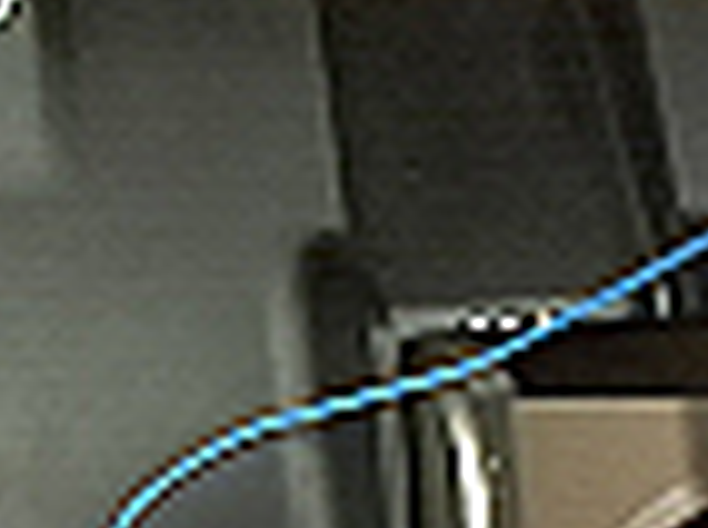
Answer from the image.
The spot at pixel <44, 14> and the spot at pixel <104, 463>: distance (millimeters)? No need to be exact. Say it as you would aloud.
two hundred ten millimetres

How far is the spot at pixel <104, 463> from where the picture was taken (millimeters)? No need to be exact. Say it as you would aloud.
three hundred seventy-eight millimetres

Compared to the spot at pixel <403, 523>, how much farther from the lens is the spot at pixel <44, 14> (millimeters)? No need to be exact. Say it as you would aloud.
fifty-seven millimetres

